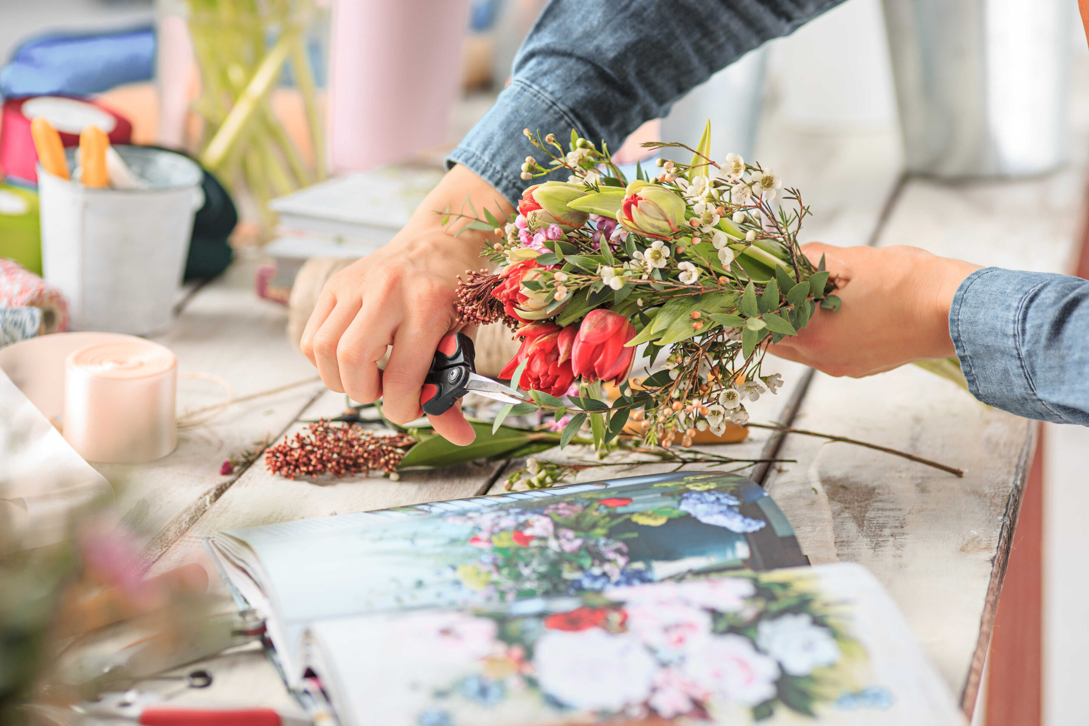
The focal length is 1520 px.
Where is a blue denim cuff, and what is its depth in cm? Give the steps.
Position in the image: (508, 138)
Opposite edges: (477, 174), (548, 96)
Apparent size = sqrt((548 - 477)^2 + (174 - 96)^2) = 105 px
Physical size ≈ 6.6 cm
Distance from the camera = focal length * physical size / apparent size = 1520 * 6.6 / 105 = 95.5 cm
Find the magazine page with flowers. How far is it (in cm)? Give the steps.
Position in the image: (508, 547)
Opposite edges: (233, 577), (786, 520)
Apparent size = sqrt((786 - 233)^2 + (577 - 520)^2) = 556 px
Physical size ≈ 27.9 cm
Distance from the camera = focal length * physical size / apparent size = 1520 * 27.9 / 556 = 76.3 cm
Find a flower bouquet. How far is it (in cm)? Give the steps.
Position in the image: (642, 287)
Opposite edges: (460, 294), (832, 284)
Apparent size = sqrt((832 - 460)^2 + (294 - 284)^2) = 372 px
Physical size ≈ 19.6 cm
Distance from the camera = focal length * physical size / apparent size = 1520 * 19.6 / 372 = 80.1 cm
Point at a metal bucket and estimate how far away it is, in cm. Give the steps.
Position in the image: (121, 242)
Opposite edges: (86, 329), (158, 150)
Apparent size = sqrt((158 - 86)^2 + (329 - 150)^2) = 193 px
Physical size ≈ 13.2 cm
Distance from the camera = focal length * physical size / apparent size = 1520 * 13.2 / 193 = 104.0 cm
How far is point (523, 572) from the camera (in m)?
0.749
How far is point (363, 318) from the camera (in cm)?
84.6
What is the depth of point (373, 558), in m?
0.750
